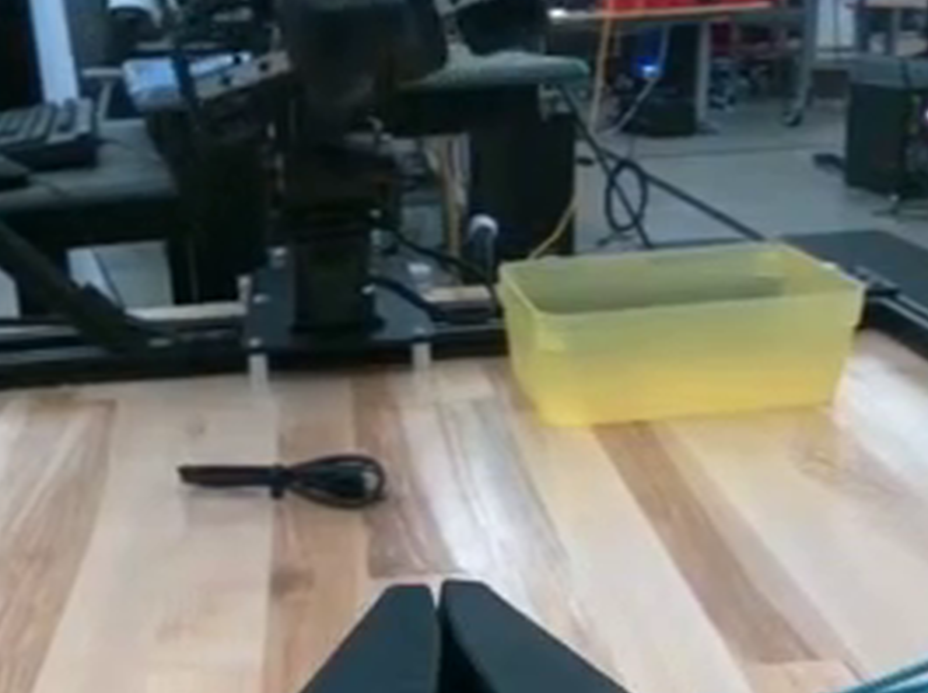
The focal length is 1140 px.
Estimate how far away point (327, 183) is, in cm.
71.1
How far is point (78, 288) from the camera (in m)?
0.757
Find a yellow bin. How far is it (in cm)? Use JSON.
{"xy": [660, 330], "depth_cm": 62.2}
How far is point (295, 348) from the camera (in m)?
0.733
